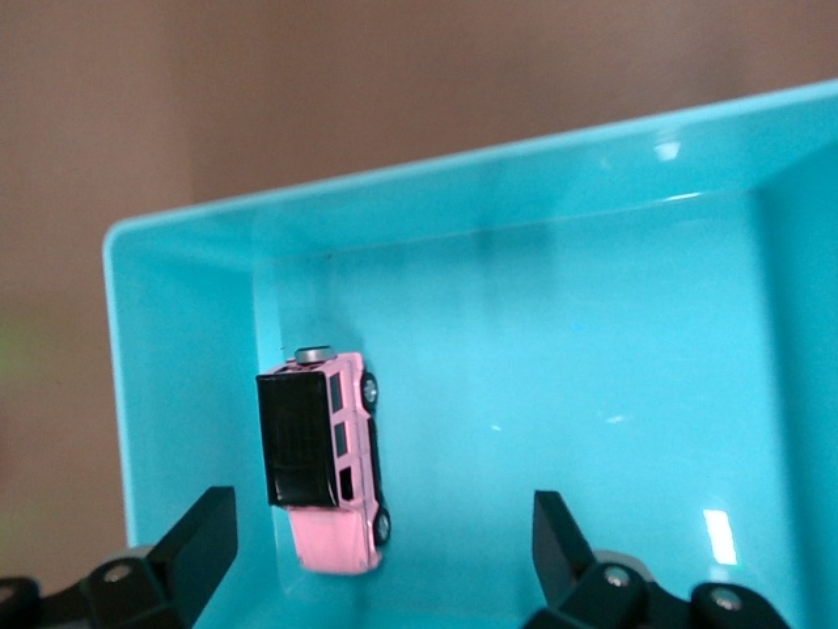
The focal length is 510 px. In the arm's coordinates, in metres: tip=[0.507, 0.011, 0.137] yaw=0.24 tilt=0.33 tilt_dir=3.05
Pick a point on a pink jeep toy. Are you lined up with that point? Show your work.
Pink jeep toy: pixel (325, 459)
Spot straight below the gripper: (468, 422)
Offset right in the image ≈ -0.064 m
Offset up in the image ≈ -0.013 m
Image right, in the arm's axes = (cos(yaw), sin(yaw)) = (cos(0.24), sin(0.24)) = (0.971, 0.238)
Image up, in the arm's axes = (-sin(yaw), cos(yaw)) = (-0.238, 0.971)
Move = offset right × image right + offset up × image up = -0.064 × (0.971, 0.238) + (-0.013) × (-0.238, 0.971) = (-0.059, -0.028) m
Target = tip + move = (0.507, 0.011) + (-0.059, -0.028) = (0.448, -0.017) m
Length of the move = √((-0.059)² + (-0.028)²) = 0.065 m
Lined up (within 0.02 m)? 0.065 ≥ 0.02, so no
